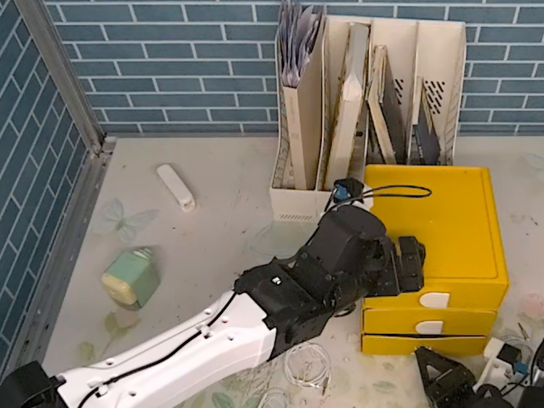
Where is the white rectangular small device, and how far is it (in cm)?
(185, 200), 109.5 cm
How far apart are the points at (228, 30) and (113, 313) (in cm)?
53.1
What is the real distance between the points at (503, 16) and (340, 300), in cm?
66.1
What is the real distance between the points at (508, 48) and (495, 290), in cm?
53.8
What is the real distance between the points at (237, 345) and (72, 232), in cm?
74.2
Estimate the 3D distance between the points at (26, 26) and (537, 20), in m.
0.90
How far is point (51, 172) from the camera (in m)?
1.11
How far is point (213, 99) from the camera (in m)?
1.20
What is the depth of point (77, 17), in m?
1.05
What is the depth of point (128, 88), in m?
1.18
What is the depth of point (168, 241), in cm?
107.8
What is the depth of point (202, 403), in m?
0.88
